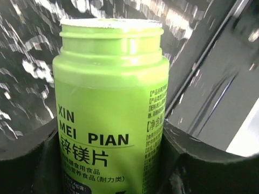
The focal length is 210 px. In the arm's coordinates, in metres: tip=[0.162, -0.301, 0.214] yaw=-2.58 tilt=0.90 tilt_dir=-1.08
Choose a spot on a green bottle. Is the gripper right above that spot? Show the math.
Green bottle: at (109, 94)
Going straight down, the gripper lands at: (110, 112)
Error right in the picture ≈ -0.006 m
Error up in the picture ≈ 0.013 m
Picture right, in the arm's axes = (cos(yaw), sin(yaw)) = (cos(-2.58), sin(-2.58)) = (-0.846, -0.533)
Picture up, in the arm's axes = (-sin(yaw), cos(yaw)) = (0.533, -0.846)
Move = error right × picture right + error up × picture up = -0.006 × (-0.846, -0.533) + 0.013 × (0.533, -0.846) = (0.012, -0.008) m
Target = tip + move = (0.162, -0.301) + (0.012, -0.008) = (0.174, -0.309) m
Length of the move = √(0.012² + (-0.008)²) = 0.014 m
Lined up (within 0.02 m)? 0.014 < 0.02, so yes
